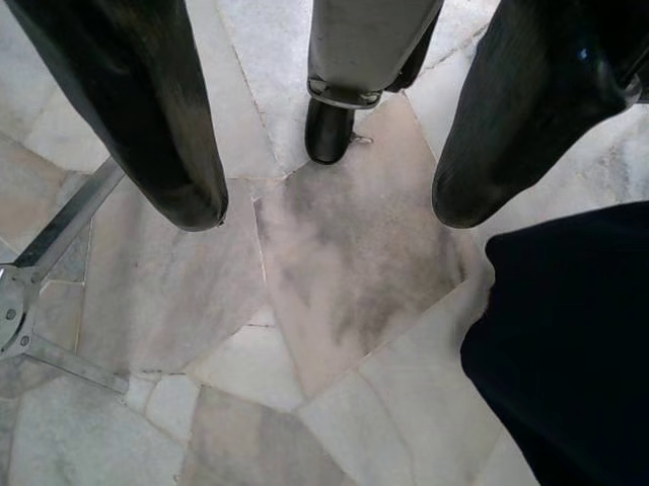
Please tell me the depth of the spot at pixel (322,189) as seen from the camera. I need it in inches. Around 25.5 in.
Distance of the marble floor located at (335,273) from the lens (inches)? Around 25.9 in.
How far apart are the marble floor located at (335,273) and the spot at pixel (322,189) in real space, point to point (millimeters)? Around 136 mm.
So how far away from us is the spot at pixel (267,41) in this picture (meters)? Around 0.625 m.
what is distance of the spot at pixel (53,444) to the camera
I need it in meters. Around 0.650 m.
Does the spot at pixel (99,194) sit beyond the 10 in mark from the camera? Yes.
